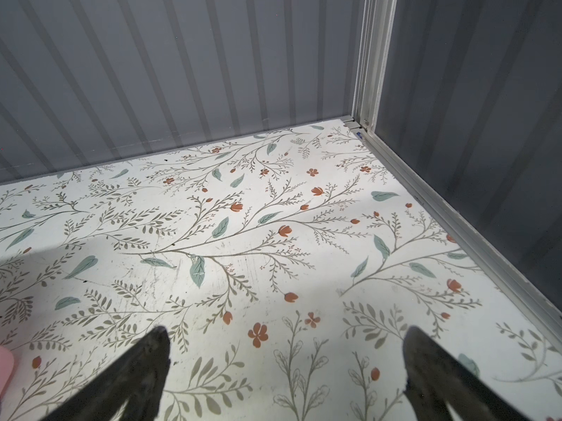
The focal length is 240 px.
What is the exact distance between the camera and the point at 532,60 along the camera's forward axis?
202mm

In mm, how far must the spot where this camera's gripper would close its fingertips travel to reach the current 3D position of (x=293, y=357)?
105

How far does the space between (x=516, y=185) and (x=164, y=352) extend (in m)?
0.332

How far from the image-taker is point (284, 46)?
1.275 feet

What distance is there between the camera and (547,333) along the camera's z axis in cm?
17.9

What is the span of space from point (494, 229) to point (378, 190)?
5.44 inches

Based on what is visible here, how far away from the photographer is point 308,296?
0.704 feet

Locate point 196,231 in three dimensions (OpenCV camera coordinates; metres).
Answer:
(-0.099, 0.023, 0.282)

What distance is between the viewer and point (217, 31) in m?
0.359

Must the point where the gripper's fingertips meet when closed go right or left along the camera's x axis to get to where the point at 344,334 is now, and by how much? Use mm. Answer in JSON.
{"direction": "right", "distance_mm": 49}

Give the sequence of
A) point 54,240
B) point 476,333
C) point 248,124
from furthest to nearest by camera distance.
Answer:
1. point 248,124
2. point 54,240
3. point 476,333

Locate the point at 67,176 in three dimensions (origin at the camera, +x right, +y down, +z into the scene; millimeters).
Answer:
(-345, -52, 390)

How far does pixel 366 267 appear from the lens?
0.228 meters

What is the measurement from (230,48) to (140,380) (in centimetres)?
42.0

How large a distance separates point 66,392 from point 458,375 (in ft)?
0.833

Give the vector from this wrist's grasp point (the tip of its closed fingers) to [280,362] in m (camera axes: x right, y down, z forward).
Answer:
(-0.001, 0.060, 0.087)

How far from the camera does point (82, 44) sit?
337mm

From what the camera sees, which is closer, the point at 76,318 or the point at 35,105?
the point at 76,318

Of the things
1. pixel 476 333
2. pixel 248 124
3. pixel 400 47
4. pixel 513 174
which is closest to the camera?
pixel 476 333

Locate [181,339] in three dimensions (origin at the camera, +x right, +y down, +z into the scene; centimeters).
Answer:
(-8.3, 10.0, 20.2)

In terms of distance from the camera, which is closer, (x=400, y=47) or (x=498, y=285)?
(x=498, y=285)

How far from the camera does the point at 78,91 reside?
0.372 meters

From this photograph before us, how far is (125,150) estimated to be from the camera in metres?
0.445

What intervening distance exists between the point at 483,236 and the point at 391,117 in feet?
0.768

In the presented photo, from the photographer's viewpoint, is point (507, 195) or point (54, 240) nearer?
point (507, 195)

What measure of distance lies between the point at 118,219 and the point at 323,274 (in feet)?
0.873

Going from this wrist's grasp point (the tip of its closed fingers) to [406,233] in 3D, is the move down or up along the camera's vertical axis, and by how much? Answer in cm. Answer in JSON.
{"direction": "up", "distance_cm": 2.5}
